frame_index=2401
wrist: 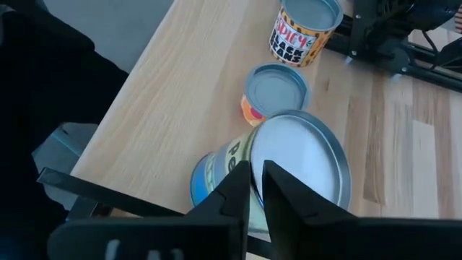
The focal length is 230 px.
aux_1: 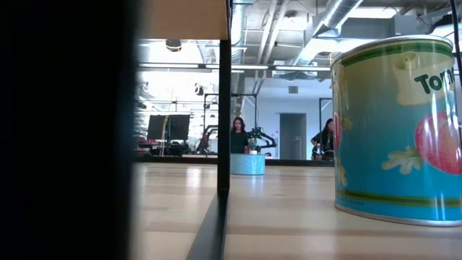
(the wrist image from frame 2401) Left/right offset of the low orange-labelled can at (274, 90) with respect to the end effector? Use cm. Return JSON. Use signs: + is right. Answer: {"right_cm": 2.6}
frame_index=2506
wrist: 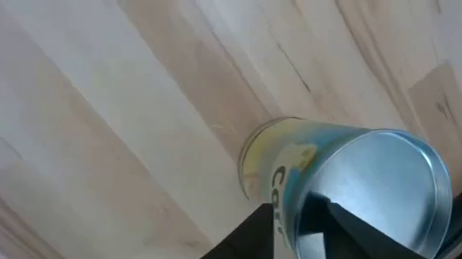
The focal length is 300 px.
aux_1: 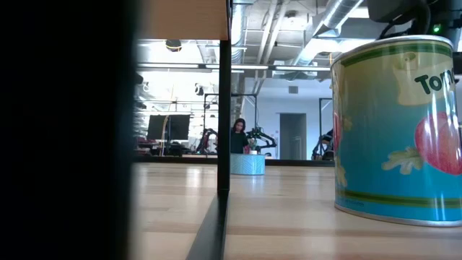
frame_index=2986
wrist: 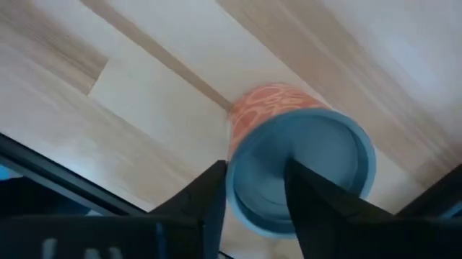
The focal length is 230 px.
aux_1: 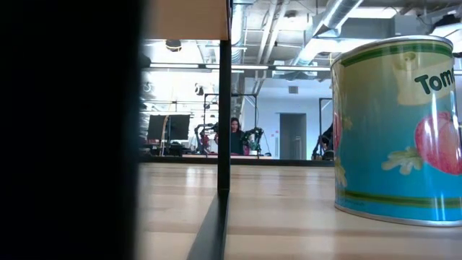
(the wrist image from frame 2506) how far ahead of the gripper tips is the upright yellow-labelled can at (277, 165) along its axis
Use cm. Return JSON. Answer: {"answer_cm": 2.2}
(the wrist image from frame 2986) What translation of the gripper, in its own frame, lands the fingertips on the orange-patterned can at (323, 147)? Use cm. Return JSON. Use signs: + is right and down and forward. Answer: {"right_cm": 2.5, "down_cm": -1.6, "forward_cm": -0.9}
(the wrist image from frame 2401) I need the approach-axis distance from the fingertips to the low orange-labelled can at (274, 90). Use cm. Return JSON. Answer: {"answer_cm": 12.8}
